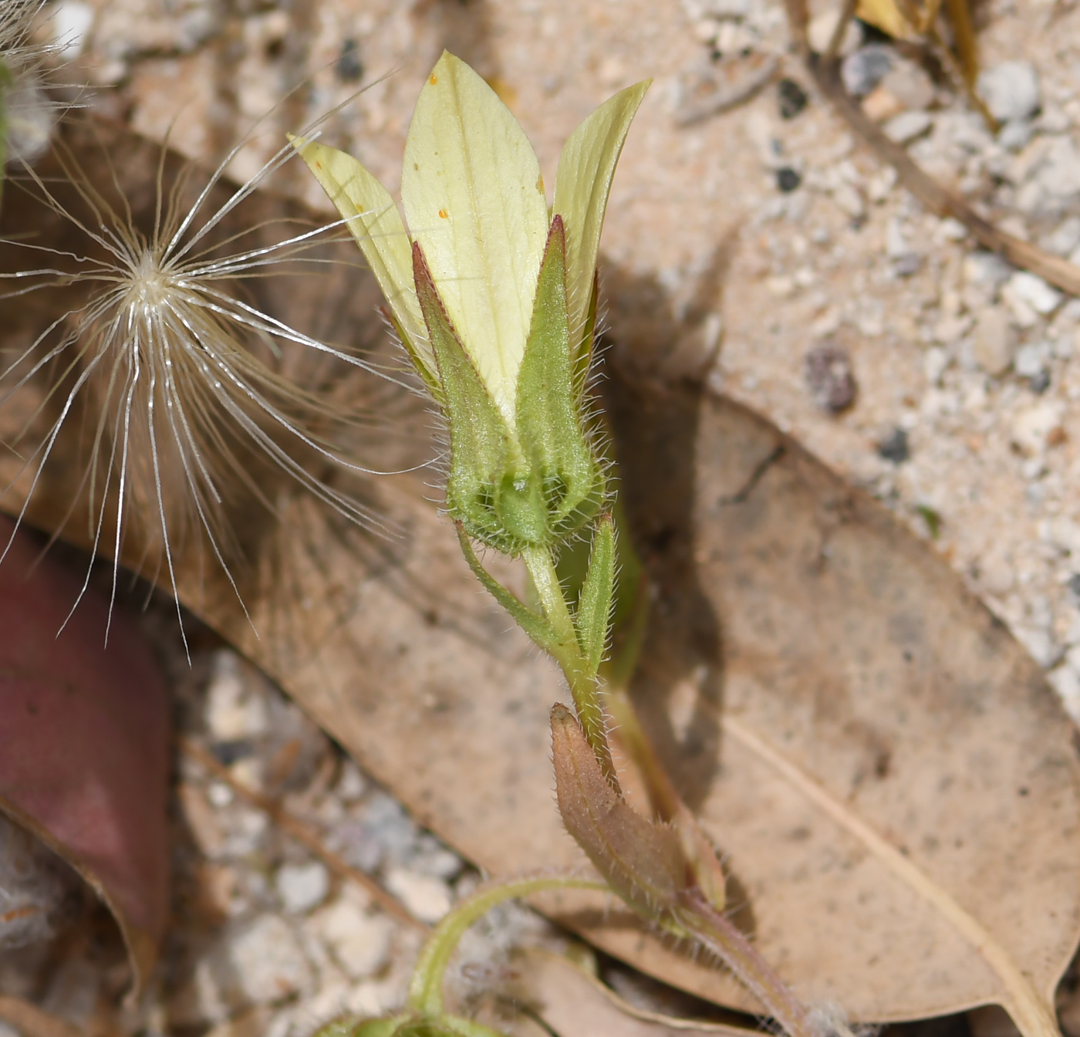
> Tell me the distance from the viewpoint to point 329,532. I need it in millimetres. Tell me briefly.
The estimated depth of point 329,532 from the camera is 79 millimetres.
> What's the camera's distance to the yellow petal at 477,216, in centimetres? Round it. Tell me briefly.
The camera is separated from the yellow petal at 477,216 by 6 centimetres.
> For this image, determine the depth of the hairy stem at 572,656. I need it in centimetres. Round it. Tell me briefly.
Relative to the camera, the hairy stem at 572,656 sits at a depth of 6 centimetres.
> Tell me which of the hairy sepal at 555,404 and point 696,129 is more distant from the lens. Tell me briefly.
Of the hairy sepal at 555,404 and point 696,129, the one sitting further away is point 696,129.
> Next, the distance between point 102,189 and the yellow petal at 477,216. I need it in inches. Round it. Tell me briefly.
A string stretched from point 102,189 to the yellow petal at 477,216 would measure 1 inch.
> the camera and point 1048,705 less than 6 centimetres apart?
No
